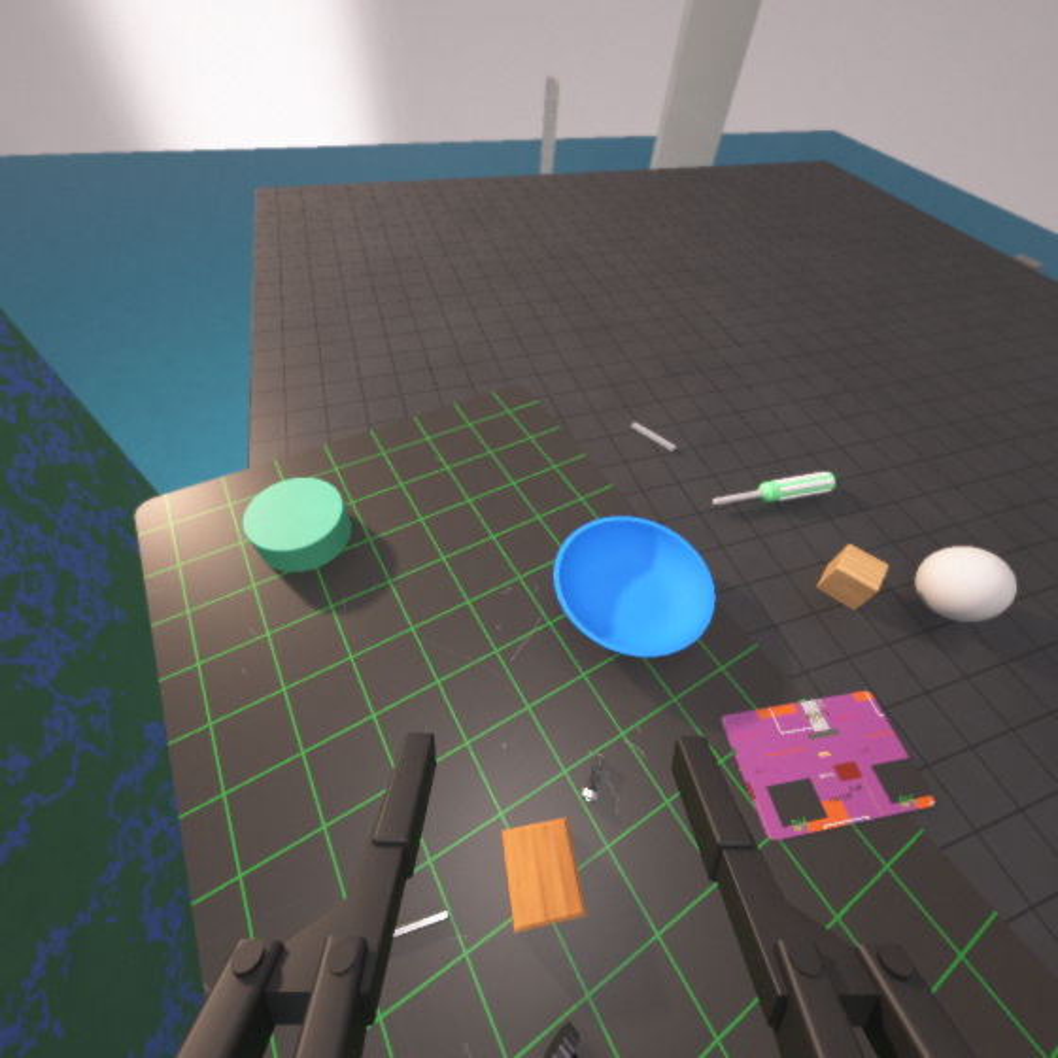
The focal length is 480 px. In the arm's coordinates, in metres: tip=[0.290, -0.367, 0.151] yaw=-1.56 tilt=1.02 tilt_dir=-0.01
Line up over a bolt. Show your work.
Bolt: at (594, 779)
Going straight down, the gripper lands at: (530, 807)
Offset right in the image: about 0.028 m
Offset up in the image: about 0.011 m
Image right, in the arm's axes = (cos(yaw), sin(yaw)) = (cos(-1.56), sin(-1.56)) = (0.011, -1.000)
Image up, in the arm's axes = (-sin(yaw), cos(yaw)) = (1.000, 0.011)
Move = offset right * image right + offset up * image up = 0.028 * (0.011, -1.000) + 0.011 * (1.000, 0.011) = (0.011, -0.028) m
Target = tip + move = (0.290, -0.367) + (0.011, -0.028) = (0.301, -0.395) m
Distance to move = sqrt(0.011^2 + (-0.028)^2) = 0.030 m
Lined up before moving (within 0.02 m)? 0.030 >= 0.02, so no
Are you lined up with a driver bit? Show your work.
Driver bit: at (652, 437)
Going straight down, the gripper lands at: (530, 807)
Offset right in the image: about 0.092 m
Offset up in the image: about 0.244 m
Image right, in the arm's axes = (cos(yaw), sin(yaw)) = (cos(-1.56), sin(-1.56)) = (0.011, -1.000)
Image up, in the arm's axes = (-sin(yaw), cos(yaw)) = (1.000, 0.011)
Move = offset right * image right + offset up * image up = 0.092 * (0.011, -1.000) + 0.244 * (1.000, 0.011) = (0.245, -0.089) m
Target = tip + move = (0.290, -0.367) + (0.245, -0.089) = (0.535, -0.456) m
Distance to move = sqrt(0.245^2 + (-0.089)^2) = 0.261 m
Lined up (within 0.02 m)? 0.261 >= 0.02, so no
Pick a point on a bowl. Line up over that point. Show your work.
Bowl: at (633, 586)
Going straight down, the gripper lands at: (530, 807)
Offset right in the image: about 0.060 m
Offset up in the image: about 0.113 m
Image right, in the arm's axes = (cos(yaw), sin(yaw)) = (cos(-1.56), sin(-1.56)) = (0.011, -1.000)
Image up, in the arm's axes = (-sin(yaw), cos(yaw)) = (1.000, 0.011)
Move = offset right * image right + offset up * image up = 0.060 * (0.011, -1.000) + 0.113 * (1.000, 0.011) = (0.114, -0.059) m
Target = tip + move = (0.290, -0.367) + (0.114, -0.059) = (0.404, -0.426) m
Distance to move = sqrt(0.114^2 + (-0.059)^2) = 0.128 m
Lined up before moving (within 0.02 m)? 0.128 >= 0.02, so no
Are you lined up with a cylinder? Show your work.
Cylinder: at (297, 524)
Going straight down, the gripper lands at: (530, 807)
Offset right in the image: about -0.135 m
Offset up in the image: about 0.136 m
Image right, in the arm's axes = (cos(yaw), sin(yaw)) = (cos(-1.56), sin(-1.56)) = (0.011, -1.000)
Image up, in the arm's axes = (-sin(yaw), cos(yaw)) = (1.000, 0.011)
Move = offset right * image right + offset up * image up = -0.135 * (0.011, -1.000) + 0.136 * (1.000, 0.011) = (0.135, 0.136) m
Target = tip + move = (0.290, -0.367) + (0.135, 0.136) = (0.425, -0.231) m
Distance to move = sqrt(0.135^2 + 0.136^2) = 0.192 m
Lined up (within 0.02 m)? 0.192 >= 0.02, so no
